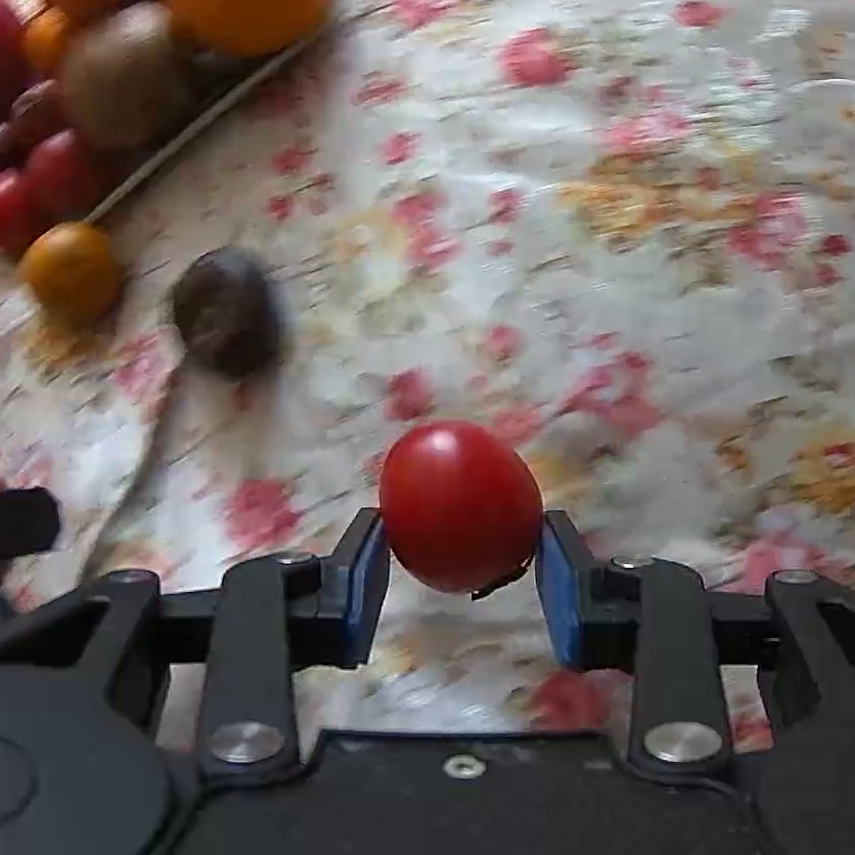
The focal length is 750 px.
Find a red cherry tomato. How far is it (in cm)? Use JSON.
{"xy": [458, 518], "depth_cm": 12.7}
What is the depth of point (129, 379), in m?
0.242
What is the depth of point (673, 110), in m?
0.215
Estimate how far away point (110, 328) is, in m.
0.253
